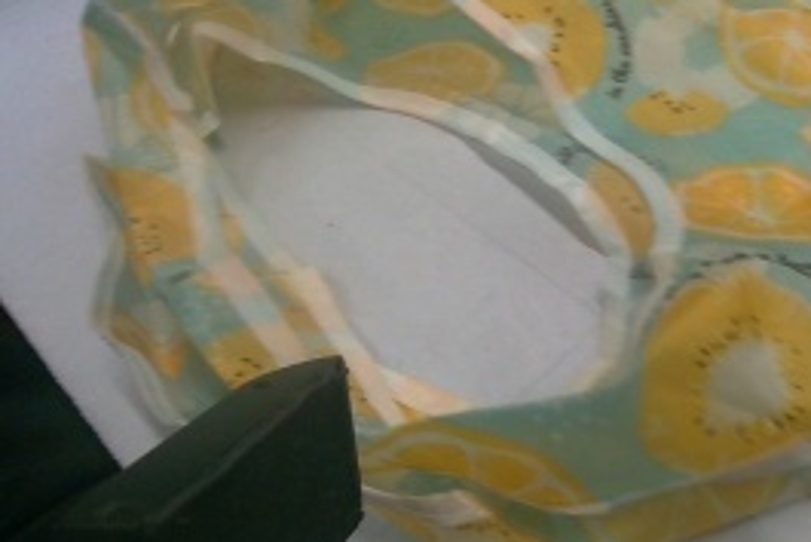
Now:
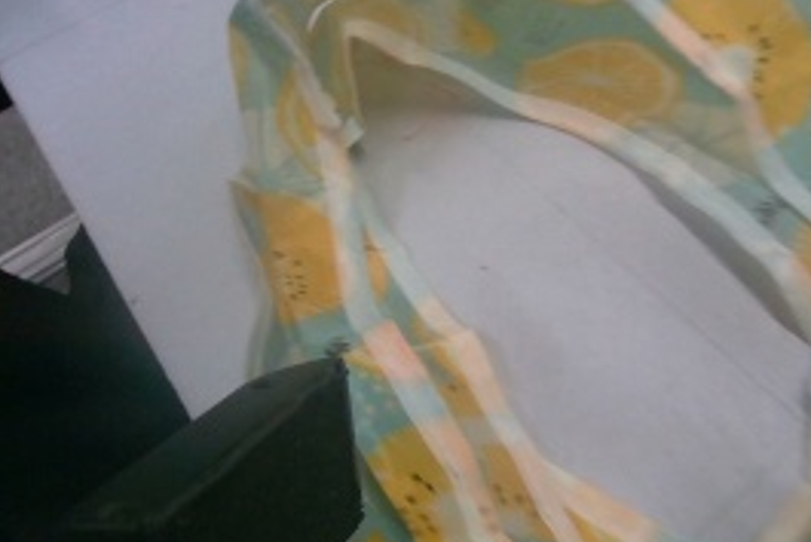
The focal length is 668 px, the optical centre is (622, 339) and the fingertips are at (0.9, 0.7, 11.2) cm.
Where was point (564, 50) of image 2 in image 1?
[406, 51]
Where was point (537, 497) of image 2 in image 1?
[366, 388]
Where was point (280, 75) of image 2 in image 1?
[132, 66]
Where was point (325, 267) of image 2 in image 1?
[181, 230]
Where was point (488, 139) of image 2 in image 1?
[337, 125]
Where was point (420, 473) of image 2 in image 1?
[250, 357]
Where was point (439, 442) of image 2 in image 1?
[272, 339]
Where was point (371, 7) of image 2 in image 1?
[221, 14]
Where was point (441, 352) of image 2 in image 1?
[282, 283]
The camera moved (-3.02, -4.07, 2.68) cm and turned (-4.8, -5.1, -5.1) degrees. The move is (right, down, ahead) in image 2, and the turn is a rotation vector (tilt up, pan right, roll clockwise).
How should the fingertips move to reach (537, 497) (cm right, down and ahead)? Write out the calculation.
Match in image 1: (366, 388)
Lens distortion: small
With the camera's turn undone = (366, 388) rotated by (4.8, 5.1, 5.1) degrees = (432, 312)
Shift in y = 312 - 497 = -185 px
Pixels from centre = 312 - 339 = -27 px
Depth = (focal length * move down - pixels from centre * move ahead) / shift = (668 * (-4.07) - (-27) * 2.68) / (-185) = (-2718.76 - (-72.36)) / (-185) = -2646.4 / (-185) = 14.3 cm
Right of the camera = (x - centre x) * depth / focal length = (537 - 622) * 14.3 / 668 = -1.8 cm
Down from the camera = (y - centre y) * depth / focal length = (497 - 339) * 14.3 / 668 = 3.4 cm
Offset = (right, down, depth) - fingertips = (-1.8, 3.4, 14.3) - (0.9, 0.7, 11.2) = (-2.7, 2.7, 3.1) cm
Would the fingertips close on that exact spot? no
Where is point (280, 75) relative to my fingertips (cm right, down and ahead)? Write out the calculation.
Match in image 1: (132, 66)
Lens distortion: small
With the camera's turn undone = (132, 66) rotated by (4.8, 5.1, 5.1) degrees = (228, -23)
Shift in y = -23 - 75 = -98 px
Pixels from centre = -23 - 339 = -362 px
Depth = (focal length * move down - pixels from centre * move ahead) / shift = (668 * (-4.07) - (-362) * 2.68) / (-98) = (-2718.76 - (-970.16)) / (-98) = -1748.6 / (-98) = 17.8 cm
Right of the camera ≈ -9.2 cm
Down from the camera ≈ -7.2 cm
Offset = (right, down, depth) - fingertips = (-9.2, -7.2, 17.8) - (0.9, 0.7, 11.2) = (-10.1, -7.9, 6.6) cm
Would the fingertips close on that exact spot? no
